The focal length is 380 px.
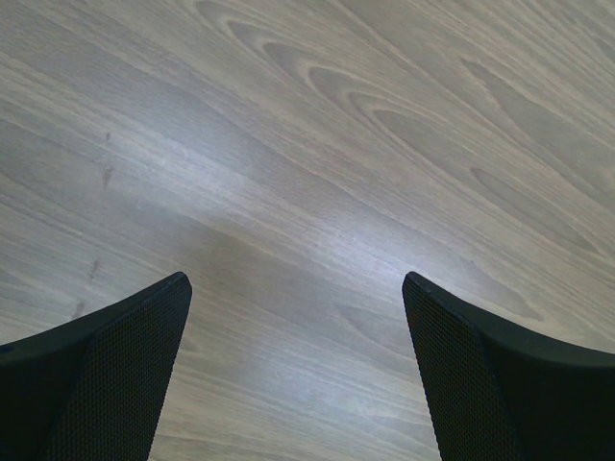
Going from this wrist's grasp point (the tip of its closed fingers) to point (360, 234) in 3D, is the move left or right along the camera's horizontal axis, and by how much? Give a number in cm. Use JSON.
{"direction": "right", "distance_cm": 4.5}

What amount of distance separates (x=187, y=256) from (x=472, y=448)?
209mm

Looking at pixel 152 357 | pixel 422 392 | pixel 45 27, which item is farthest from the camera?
pixel 422 392

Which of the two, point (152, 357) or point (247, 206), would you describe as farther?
point (247, 206)

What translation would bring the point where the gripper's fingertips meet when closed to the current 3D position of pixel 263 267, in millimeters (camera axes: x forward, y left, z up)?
(119, 26, -4)

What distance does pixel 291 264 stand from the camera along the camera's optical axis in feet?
0.895

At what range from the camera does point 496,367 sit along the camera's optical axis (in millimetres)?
76

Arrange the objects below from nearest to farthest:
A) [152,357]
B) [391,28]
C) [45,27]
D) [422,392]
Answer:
[152,357] < [45,27] < [391,28] < [422,392]

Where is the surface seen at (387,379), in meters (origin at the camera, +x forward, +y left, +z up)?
(0.296, -0.061, -0.114)

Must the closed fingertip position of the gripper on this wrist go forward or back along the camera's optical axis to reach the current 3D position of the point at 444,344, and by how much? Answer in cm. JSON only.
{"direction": "back", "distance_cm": 4.4}

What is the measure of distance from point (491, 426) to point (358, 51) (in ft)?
0.877

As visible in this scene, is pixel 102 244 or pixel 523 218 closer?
pixel 102 244

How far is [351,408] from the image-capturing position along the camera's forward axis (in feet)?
0.950

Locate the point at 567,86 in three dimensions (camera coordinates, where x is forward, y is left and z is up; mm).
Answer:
(327, -227, 130)

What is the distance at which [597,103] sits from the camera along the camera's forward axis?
336 mm

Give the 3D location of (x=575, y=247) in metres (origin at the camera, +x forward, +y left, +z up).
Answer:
(0.337, -0.240, -0.011)

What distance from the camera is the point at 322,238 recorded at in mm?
278

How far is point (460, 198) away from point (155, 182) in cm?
23.2

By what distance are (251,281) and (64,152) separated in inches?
5.70

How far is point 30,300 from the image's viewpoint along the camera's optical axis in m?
0.233

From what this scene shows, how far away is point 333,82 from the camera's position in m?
0.275

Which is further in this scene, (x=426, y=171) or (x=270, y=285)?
(x=426, y=171)

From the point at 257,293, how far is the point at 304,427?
10.9 cm

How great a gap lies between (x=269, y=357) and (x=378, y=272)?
0.103 metres

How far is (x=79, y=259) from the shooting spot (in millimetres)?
239

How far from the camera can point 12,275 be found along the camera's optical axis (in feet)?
0.754

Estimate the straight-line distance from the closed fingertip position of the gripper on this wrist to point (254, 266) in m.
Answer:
0.122
